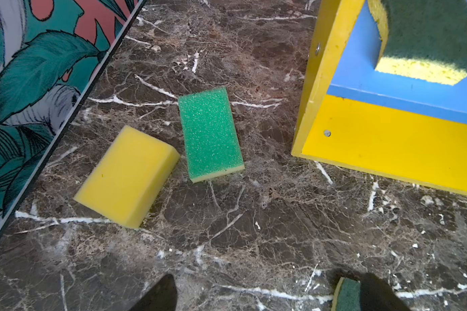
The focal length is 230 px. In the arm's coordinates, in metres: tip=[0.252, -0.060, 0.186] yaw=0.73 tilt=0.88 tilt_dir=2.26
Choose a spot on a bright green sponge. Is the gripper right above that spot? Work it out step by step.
Bright green sponge: at (210, 132)
Where the gripper would land: (255, 271)
Error right in the image ≈ -0.061 m
Error up in the image ≈ 0.157 m
Image right, in the arm's axes = (cos(yaw), sin(yaw)) = (cos(0.73), sin(0.73)) = (0.745, 0.667)
Image up, in the arm's axes = (-sin(yaw), cos(yaw)) = (-0.667, 0.745)
Move = error right × image right + error up × image up = -0.061 × (0.745, 0.667) + 0.157 × (-0.667, 0.745) = (-0.150, 0.076) m
New position = tip + move = (0.252, -0.060) + (-0.150, 0.076) = (0.102, 0.016) m
Length of the move = √((-0.150)² + 0.076²) = 0.168 m
Lined up (within 0.02 m)? 0.168 ≥ 0.02, so no
